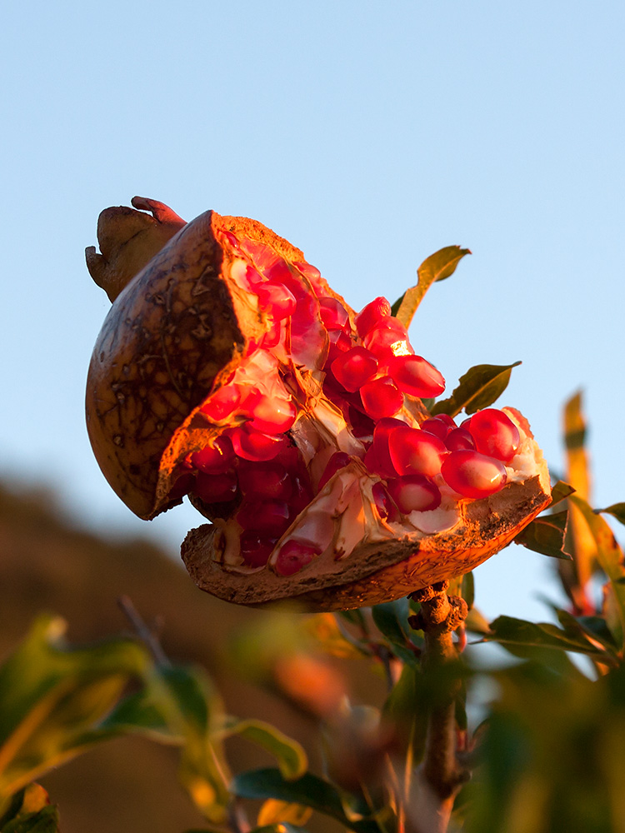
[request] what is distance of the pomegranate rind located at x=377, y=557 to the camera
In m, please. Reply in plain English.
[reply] Looks like 0.205 metres.
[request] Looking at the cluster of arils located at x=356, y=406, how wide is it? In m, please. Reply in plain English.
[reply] Probably around 0.055 metres.
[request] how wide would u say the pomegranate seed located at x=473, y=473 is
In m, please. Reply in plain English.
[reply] Just about 0.008 metres.
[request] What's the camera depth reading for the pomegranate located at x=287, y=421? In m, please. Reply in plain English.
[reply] The pomegranate located at x=287, y=421 sits about 0.226 metres away.
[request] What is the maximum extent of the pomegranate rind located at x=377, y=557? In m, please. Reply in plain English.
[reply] It's about 0.058 metres long.
